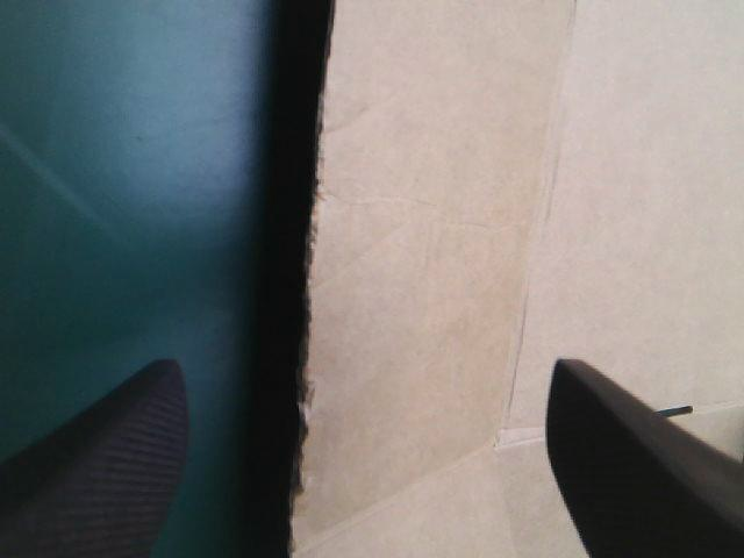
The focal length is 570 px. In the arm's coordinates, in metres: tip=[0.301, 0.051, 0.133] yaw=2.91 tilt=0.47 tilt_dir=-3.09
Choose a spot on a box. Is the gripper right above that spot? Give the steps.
Box: pixel (430, 234)
Where the gripper would land: (283, 315)
Gap right in the picture ≈ 0.051 m
Gap up in the picture ≈ 0.020 m
Picture right, in the arm's axes = (cos(yaw), sin(yaw)) = (cos(2.91), sin(2.91)) = (-0.973, 0.230)
Picture up, in the arm's axes = (-sin(yaw), cos(yaw)) = (-0.230, -0.973)
Move = gap right × picture right + gap up × picture up = 0.051 × (-0.973, 0.230) + 0.020 × (-0.230, -0.973) = (-0.054, -0.008) m
Target = tip + move = (0.301, 0.051) + (-0.054, -0.008) = (0.247, 0.043) m
Length of the move = √((-0.054)² + (-0.008)²) = 0.055 m
Lined up (within 0.02 m)? 0.055 ≥ 0.02, so no
